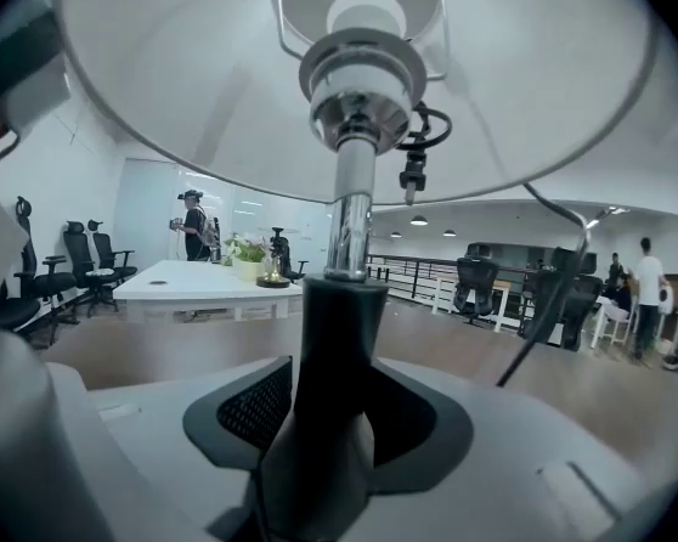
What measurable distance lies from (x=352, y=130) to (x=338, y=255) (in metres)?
0.063

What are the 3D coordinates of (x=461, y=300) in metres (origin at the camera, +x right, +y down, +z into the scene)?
(1.465, 0.354, 1.978)

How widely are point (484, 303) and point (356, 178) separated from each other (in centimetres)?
238.2

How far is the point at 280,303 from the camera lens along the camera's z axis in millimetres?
665

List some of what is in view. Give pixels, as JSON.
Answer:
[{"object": "chrome socket", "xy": [359, 79]}]

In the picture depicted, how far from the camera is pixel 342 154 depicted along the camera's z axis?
0.259ft

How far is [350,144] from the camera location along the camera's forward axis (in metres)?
0.079

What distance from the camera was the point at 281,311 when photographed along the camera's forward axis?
0.677 m

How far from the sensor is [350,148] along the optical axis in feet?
0.257

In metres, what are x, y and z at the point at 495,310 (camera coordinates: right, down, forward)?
(1.946, 0.486, 1.888)

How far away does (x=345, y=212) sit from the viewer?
0.074 metres

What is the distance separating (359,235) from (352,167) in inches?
1.30

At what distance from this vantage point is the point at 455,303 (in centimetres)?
207.7

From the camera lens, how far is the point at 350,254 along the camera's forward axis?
0.071m
